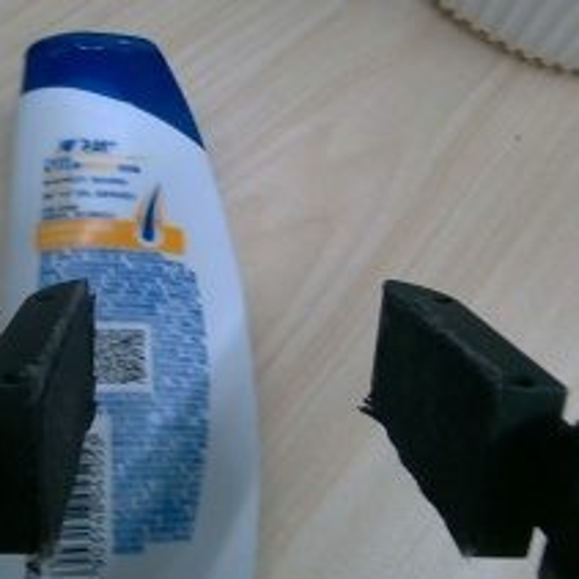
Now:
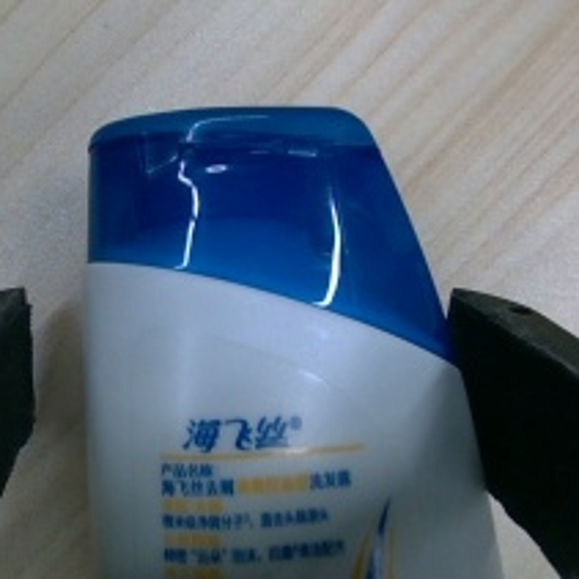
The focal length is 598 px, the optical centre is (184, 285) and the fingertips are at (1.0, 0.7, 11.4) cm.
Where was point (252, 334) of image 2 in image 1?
[93, 109]
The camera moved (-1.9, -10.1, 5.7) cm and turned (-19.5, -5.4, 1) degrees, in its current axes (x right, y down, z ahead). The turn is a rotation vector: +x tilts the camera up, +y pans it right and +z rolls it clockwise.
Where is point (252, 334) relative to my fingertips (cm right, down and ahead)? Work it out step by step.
Match in image 1: (93, 109)
Lens distortion: small
Without the rotation = (93, 109) rotated by (19.5, 5.4, -1) degrees = (134, -143)
Disparity in y = -143 - 334 = -477 px
Pixels from centre = -143 - 285 = -428 px
Depth = (focal length · move down - pixels from centre · move ahead) / disparity = (598 · (-10.1) - (-428) · 5.7) / (-477) = (-6039.8 - (-2439.6)) / (-477) = -3600.2 / (-477) = 7.5 cm
Right of the camera = (x - centre x) · depth / focal length = (252 - 184) · 7.5 / 598 = 0.9 cm
Down from the camera = (y - centre y) · depth / focal length = (334 - 285) · 7.5 / 598 = 0.6 cm
Offset = (right, down, depth) - fingertips = (0.9, 0.6, 7.5) - (1.0, 0.7, 11.4) = (-0.1, -0.1, -3.9) cm
Between the fingers? maybe
